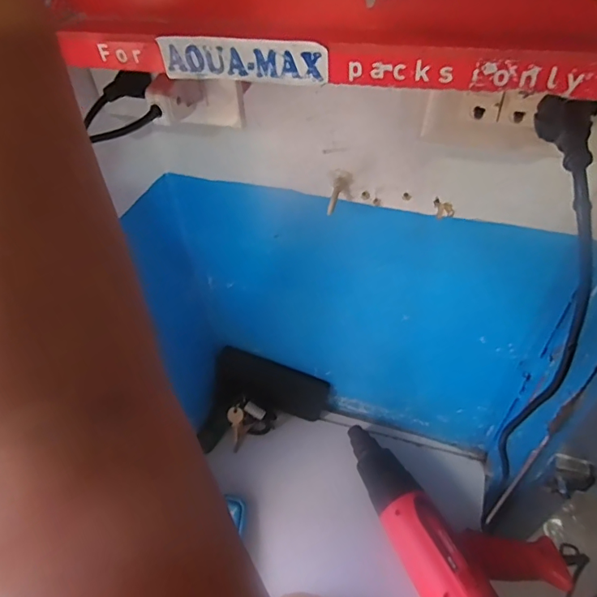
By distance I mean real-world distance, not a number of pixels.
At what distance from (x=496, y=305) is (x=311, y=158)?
9.45 inches

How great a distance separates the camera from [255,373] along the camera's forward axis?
687mm

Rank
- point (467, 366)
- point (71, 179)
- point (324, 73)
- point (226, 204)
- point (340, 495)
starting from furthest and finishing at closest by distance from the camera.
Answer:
1. point (340, 495)
2. point (467, 366)
3. point (226, 204)
4. point (324, 73)
5. point (71, 179)

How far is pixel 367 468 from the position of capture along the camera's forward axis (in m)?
0.61

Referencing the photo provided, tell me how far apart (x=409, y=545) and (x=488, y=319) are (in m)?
0.27

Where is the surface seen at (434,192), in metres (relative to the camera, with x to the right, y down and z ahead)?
(0.116, -0.091, 0.395)

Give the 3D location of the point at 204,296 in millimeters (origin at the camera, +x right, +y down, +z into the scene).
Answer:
(-123, -3, 602)

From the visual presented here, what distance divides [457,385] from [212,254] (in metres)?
0.34

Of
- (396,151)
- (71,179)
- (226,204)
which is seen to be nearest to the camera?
(71,179)

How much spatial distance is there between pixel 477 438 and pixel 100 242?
1.966 ft

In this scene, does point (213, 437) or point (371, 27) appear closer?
point (371, 27)

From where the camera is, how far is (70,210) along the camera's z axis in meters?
0.18

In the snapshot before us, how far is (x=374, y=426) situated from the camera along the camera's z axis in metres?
0.69

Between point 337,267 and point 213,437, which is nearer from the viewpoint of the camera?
point 337,267

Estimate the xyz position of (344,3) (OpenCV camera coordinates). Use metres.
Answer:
(0.021, -0.137, 0.214)

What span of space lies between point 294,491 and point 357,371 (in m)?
0.19

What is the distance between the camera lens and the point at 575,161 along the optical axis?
0.793 feet

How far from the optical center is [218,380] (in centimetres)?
67.7

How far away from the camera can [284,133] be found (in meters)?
0.40

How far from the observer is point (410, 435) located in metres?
0.68

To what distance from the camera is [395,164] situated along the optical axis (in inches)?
15.31

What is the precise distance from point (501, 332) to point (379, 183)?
0.711ft
